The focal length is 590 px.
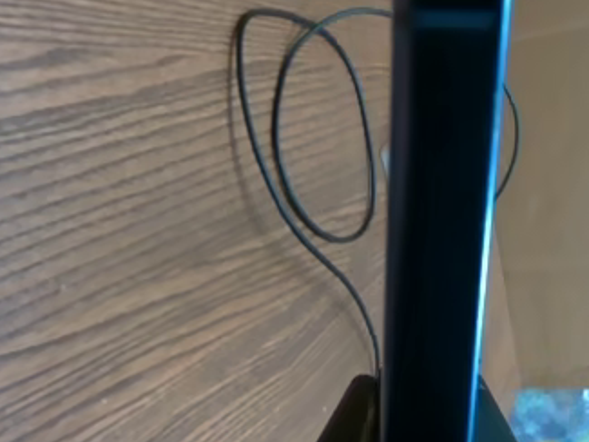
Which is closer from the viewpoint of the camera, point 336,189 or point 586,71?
point 336,189

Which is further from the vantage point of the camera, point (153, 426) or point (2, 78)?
point (153, 426)

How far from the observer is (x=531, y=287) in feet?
3.180

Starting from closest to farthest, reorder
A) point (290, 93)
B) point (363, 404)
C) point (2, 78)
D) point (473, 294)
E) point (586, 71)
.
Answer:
1. point (473, 294)
2. point (363, 404)
3. point (2, 78)
4. point (290, 93)
5. point (586, 71)

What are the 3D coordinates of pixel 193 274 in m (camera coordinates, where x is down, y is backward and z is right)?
(0.030, -0.349, -0.055)

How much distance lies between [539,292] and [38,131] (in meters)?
0.883

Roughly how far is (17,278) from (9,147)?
5.4cm

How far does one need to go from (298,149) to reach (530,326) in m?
0.707

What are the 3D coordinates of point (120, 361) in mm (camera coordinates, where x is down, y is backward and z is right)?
(67, -302, -81)

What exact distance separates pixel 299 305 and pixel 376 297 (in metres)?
0.131

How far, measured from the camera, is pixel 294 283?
436mm

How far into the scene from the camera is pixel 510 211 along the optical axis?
964 mm

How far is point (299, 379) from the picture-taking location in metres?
0.426

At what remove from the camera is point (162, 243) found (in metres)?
0.333

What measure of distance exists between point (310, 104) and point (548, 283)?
25.93 inches

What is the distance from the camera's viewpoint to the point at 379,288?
554mm

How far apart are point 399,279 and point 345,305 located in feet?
1.463

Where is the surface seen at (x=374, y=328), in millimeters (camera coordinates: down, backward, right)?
(98, -535, 74)

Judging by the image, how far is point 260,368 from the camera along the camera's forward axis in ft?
1.281

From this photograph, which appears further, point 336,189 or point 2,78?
point 336,189

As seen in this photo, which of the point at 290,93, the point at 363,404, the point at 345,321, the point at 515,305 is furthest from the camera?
the point at 515,305

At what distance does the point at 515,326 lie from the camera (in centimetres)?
100.1

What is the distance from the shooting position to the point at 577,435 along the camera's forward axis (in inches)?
38.89
